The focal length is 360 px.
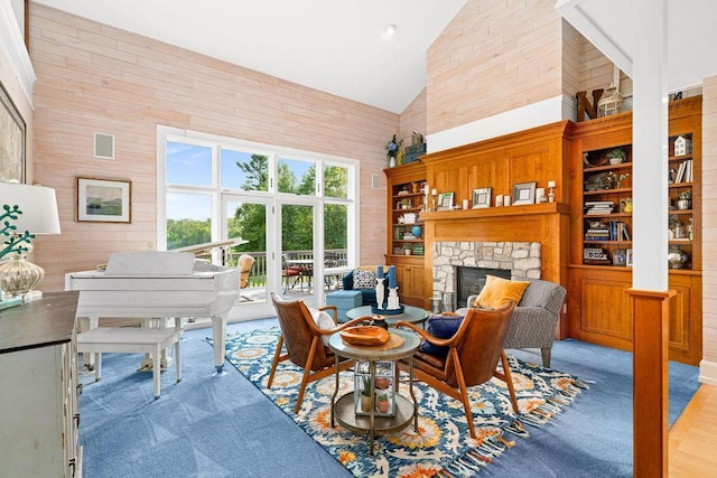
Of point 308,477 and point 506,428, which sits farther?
point 506,428

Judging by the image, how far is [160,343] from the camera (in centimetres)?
297

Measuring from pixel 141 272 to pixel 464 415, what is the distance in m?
3.07

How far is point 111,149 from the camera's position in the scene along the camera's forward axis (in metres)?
4.52

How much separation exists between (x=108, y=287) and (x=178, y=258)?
616 mm

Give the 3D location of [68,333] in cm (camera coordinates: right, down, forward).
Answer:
(-102, 33, 125)

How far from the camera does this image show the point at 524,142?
15.6ft

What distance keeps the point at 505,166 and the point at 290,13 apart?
365 cm

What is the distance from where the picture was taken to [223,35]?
4961 millimetres

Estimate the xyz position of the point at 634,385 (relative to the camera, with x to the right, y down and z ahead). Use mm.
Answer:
(1496, 795, 1926)

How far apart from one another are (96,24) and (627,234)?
23.0ft

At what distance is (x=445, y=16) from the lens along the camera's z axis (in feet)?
18.4

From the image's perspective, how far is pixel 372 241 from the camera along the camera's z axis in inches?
282

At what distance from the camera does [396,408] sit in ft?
8.07

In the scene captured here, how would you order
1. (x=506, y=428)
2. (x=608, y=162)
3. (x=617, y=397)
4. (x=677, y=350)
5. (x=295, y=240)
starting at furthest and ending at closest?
(x=295, y=240)
(x=608, y=162)
(x=677, y=350)
(x=617, y=397)
(x=506, y=428)

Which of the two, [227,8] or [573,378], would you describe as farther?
[227,8]

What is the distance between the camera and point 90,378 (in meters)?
3.30

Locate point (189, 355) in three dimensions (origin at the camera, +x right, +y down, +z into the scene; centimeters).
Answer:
(-189, 131, 399)

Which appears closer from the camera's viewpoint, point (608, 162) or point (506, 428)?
point (506, 428)

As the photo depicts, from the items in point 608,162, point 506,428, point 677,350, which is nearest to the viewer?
point 506,428

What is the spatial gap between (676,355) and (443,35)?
5428mm

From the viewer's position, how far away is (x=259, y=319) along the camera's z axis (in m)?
5.72

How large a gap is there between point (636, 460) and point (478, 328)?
100cm
